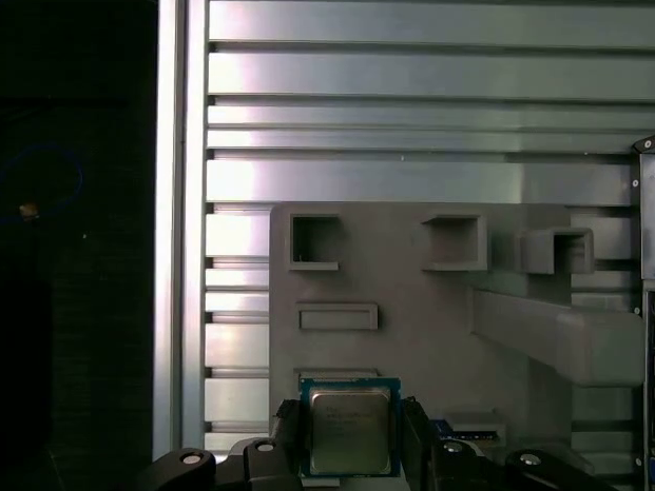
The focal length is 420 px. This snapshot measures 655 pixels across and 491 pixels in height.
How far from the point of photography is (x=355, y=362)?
11.62 inches

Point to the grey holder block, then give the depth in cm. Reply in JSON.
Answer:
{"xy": [410, 278], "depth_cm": 29.8}

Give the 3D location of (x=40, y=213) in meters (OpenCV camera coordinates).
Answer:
(-0.803, -0.090, 1.156)

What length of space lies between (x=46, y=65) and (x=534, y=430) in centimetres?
142.6

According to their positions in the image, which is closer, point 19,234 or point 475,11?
point 475,11

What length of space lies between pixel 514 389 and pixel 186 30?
360 mm

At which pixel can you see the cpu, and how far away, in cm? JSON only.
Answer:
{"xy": [350, 427], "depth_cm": 14.6}

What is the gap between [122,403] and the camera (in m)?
1.14

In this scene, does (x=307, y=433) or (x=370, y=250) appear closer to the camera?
(x=307, y=433)

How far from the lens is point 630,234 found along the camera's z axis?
309 millimetres

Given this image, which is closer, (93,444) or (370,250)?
(370,250)

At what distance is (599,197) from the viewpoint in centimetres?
30.9

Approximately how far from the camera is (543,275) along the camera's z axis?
0.985 ft

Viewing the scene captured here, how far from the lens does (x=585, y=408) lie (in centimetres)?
30.4

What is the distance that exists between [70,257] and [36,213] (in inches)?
6.13

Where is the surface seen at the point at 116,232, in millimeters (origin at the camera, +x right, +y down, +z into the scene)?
(-589, -37, 1157)

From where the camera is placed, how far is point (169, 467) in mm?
97

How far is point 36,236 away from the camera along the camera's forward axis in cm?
115.4

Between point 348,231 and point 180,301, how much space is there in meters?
0.13
